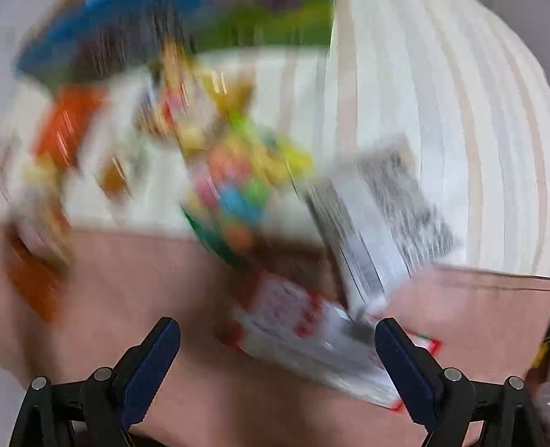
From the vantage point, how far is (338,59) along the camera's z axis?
0.220 m

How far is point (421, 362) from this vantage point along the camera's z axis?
0.234 feet

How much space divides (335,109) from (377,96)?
1.82 inches

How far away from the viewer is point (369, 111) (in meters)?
0.210

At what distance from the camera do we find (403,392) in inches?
2.87

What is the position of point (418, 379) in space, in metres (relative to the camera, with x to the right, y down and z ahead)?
(0.049, 0.052, 0.065)

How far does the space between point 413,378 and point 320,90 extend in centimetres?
23.5

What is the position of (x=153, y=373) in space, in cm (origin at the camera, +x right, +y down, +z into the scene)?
(-4.7, 5.6, 7.7)

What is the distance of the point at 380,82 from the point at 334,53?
5.6 centimetres

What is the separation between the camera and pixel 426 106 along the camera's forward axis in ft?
0.668

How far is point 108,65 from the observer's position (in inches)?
9.76

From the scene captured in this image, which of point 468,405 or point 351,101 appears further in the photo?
point 351,101

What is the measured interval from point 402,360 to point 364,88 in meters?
0.230

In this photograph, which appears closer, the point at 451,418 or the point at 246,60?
the point at 451,418

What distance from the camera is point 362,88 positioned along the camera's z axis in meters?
0.214

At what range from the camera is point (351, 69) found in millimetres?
217

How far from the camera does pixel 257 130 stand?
0.216 m

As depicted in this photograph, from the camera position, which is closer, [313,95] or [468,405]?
[468,405]

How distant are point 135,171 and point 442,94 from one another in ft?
1.074

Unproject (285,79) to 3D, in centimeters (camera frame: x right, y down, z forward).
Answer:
(1.0, -14.3, 22.6)
